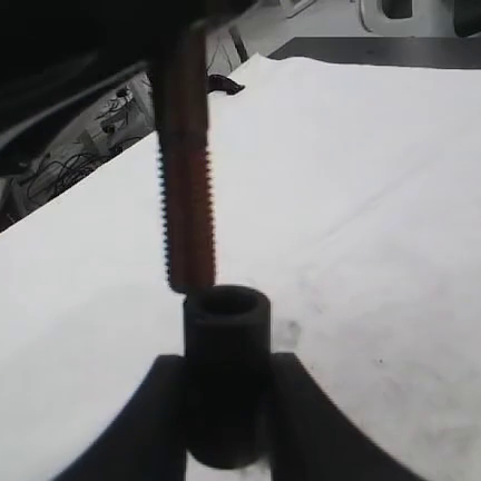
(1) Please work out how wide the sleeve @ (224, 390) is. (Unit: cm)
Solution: 1.7 cm.
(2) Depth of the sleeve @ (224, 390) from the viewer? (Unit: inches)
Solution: 4.1 in.
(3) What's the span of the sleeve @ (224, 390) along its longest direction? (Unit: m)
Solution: 0.036 m.
